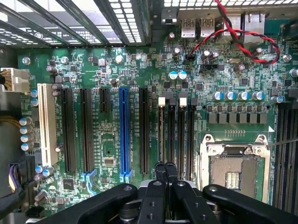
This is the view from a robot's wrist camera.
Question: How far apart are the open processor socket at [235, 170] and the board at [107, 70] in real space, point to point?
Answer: 6.8 inches

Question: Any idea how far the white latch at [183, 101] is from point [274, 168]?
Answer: 5.0 inches

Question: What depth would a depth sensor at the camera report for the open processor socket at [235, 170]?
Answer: 7.7 inches

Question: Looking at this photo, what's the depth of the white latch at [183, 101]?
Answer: 6.8 inches

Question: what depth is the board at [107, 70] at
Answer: 7.6 inches

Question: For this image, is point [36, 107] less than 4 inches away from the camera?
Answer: Nope

